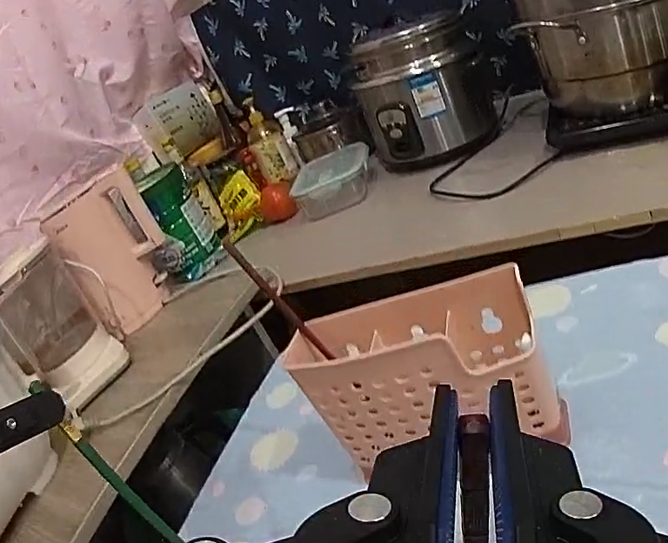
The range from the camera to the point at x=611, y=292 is 51.0 cm.
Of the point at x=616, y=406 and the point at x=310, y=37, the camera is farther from the point at x=310, y=37.
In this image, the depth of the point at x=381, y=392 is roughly 38.7 cm.
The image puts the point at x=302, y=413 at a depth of 60.4 cm.
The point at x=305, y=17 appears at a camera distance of 119.3 cm.
